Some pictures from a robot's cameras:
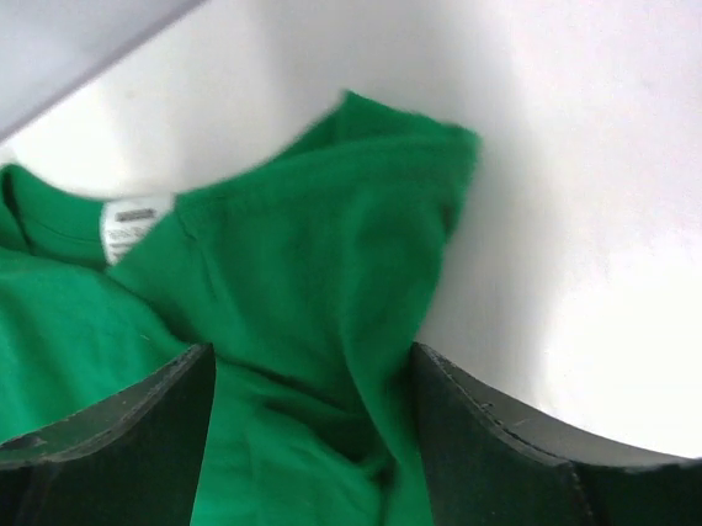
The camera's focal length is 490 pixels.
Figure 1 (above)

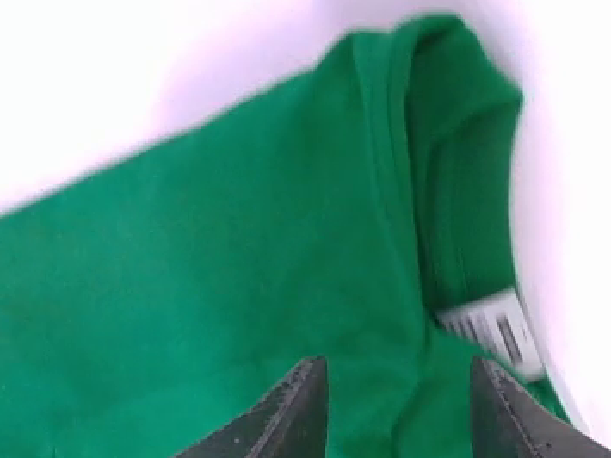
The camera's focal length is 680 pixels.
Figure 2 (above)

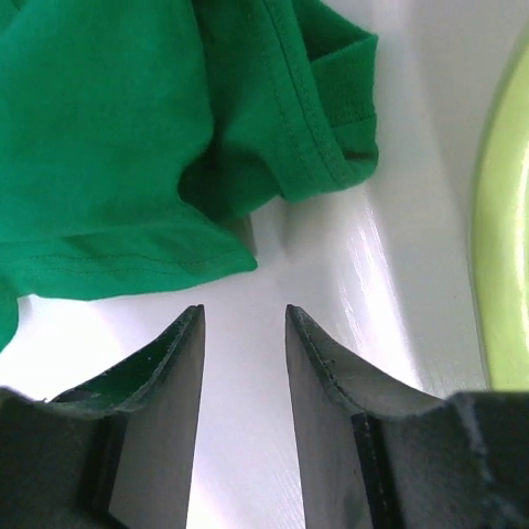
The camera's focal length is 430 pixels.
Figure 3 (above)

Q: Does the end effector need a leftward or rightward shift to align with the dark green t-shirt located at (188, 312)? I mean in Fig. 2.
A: left
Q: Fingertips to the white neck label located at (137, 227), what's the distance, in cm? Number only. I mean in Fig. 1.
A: 11.0
